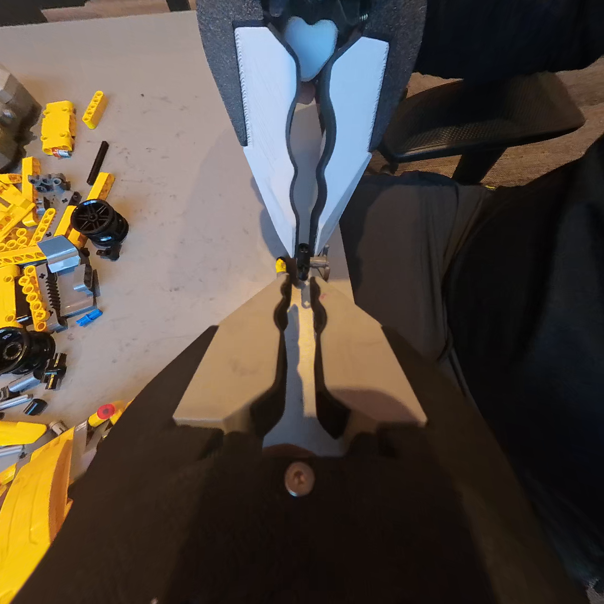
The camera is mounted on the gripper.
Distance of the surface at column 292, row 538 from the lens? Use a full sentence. From the lens, the surface at column 292, row 538 is about 4.3 cm away.
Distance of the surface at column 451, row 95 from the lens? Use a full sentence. From the lens, the surface at column 451, row 95 is about 29.3 cm away.
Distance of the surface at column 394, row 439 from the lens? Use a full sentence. From the lens, the surface at column 394, row 439 is about 6.0 cm away.
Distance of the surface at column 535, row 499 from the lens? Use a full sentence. From the lens, the surface at column 535, row 499 is about 22.6 cm away.
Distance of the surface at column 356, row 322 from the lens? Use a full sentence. From the lens, the surface at column 356, row 322 is about 9.7 cm away.
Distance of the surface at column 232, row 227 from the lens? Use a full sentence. From the lens, the surface at column 232, row 227 is about 21.0 cm away.
